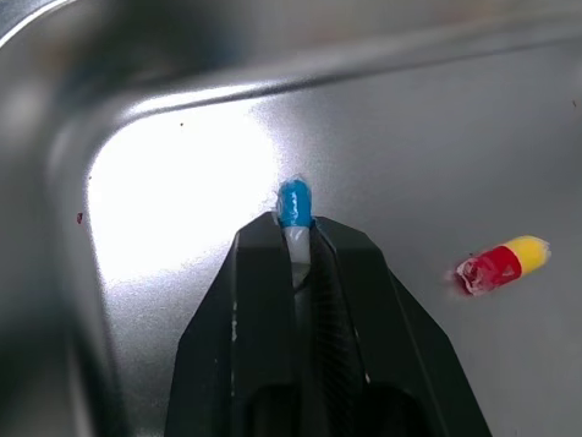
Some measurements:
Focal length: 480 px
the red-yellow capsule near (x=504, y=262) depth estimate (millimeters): 106
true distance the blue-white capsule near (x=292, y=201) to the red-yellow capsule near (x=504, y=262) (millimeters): 50
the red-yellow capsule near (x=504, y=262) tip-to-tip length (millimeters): 23
